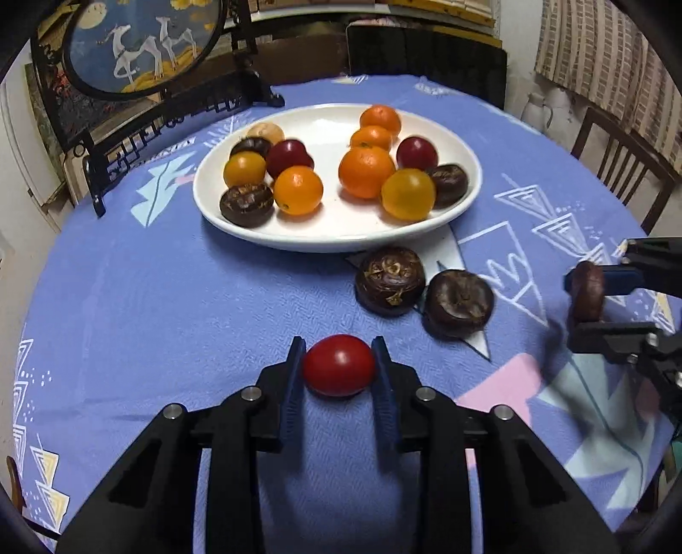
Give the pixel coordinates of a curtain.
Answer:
[597,56]

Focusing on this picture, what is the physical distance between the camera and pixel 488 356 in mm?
125

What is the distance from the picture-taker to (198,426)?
65 mm

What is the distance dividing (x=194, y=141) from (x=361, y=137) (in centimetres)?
31.4

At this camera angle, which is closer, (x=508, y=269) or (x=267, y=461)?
(x=267, y=461)

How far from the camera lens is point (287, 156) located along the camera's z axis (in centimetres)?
18.9

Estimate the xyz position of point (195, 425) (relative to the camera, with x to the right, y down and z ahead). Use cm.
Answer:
(-4.6, 4.7, 6.6)

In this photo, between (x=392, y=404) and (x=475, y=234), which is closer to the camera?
(x=392, y=404)

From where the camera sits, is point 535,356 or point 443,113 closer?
point 535,356

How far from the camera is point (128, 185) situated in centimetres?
28.9

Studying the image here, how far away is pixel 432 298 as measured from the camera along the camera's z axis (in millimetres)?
130

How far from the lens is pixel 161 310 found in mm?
154

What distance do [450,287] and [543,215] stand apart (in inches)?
6.72

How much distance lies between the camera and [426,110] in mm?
349

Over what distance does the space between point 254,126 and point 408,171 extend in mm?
180

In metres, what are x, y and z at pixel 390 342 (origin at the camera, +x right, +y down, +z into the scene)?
(0.028, 0.033, 0.135)

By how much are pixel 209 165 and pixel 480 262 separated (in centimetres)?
24.4

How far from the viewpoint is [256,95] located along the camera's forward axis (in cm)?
41.8
